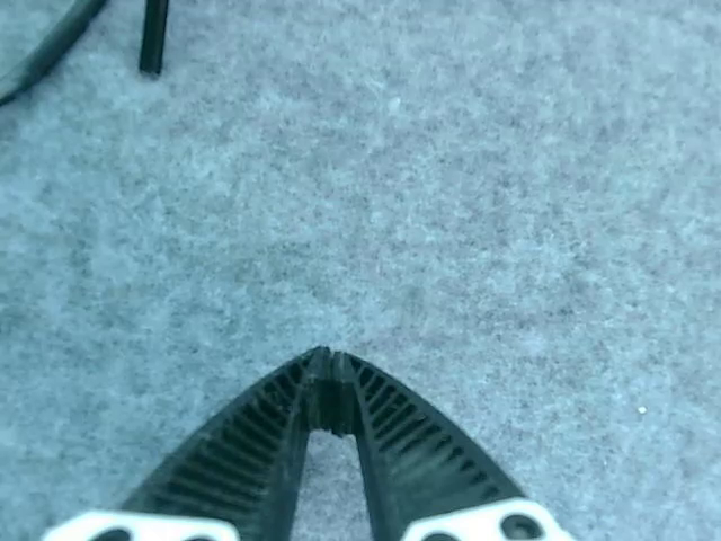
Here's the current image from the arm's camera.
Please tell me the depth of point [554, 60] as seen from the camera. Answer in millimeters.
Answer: Approx. 148 millimeters
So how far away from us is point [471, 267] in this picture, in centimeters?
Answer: Approx. 13.7 centimeters
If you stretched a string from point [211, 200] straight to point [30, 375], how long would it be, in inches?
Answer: Approx. 2.3 inches
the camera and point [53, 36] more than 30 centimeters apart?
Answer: No
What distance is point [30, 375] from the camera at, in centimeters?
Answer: Approx. 12.0 centimeters
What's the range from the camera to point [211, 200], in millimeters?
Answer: Approx. 130 millimeters
